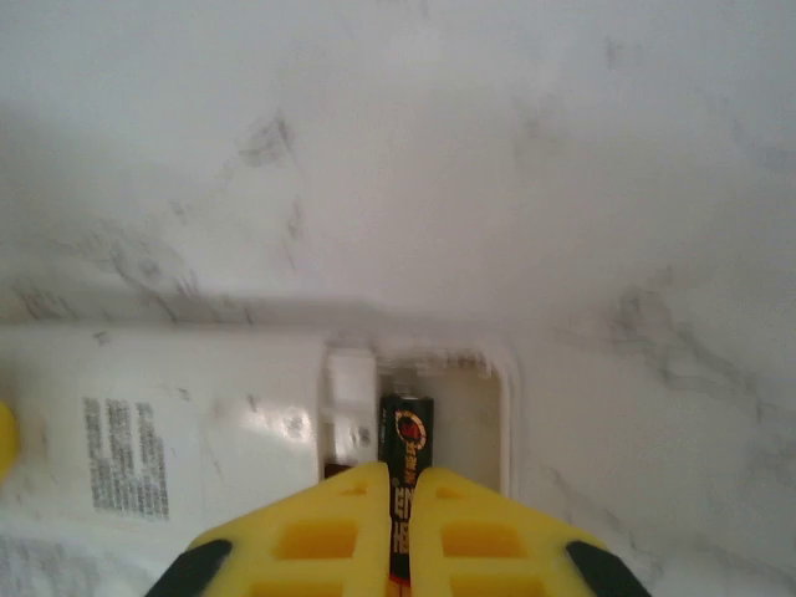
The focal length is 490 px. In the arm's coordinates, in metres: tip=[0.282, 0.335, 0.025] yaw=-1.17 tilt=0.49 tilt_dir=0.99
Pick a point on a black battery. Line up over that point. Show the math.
Black battery: at (404, 442)
Where the gripper would land: (418, 468)
Gap right in the picture: about -0.001 m
Gap up in the picture: about 0.009 m
Picture right, in the arm's axes = (cos(yaw), sin(yaw)) = (cos(-1.17), sin(-1.17)) = (0.390, -0.921)
Picture up, in the arm's axes = (-sin(yaw), cos(yaw)) = (0.921, 0.390)
Move = gap right * picture right + gap up * picture up = -0.001 * (0.390, -0.921) + 0.009 * (0.921, 0.390) = (0.008, 0.004) m
Target = tip + move = (0.282, 0.335) + (0.008, 0.004) = (0.290, 0.339) m
Distance to move = sqrt(0.008^2 + 0.004^2) = 0.009 m
Lined up to begin with (within 0.02 m)? 0.009 < 0.02, so yes
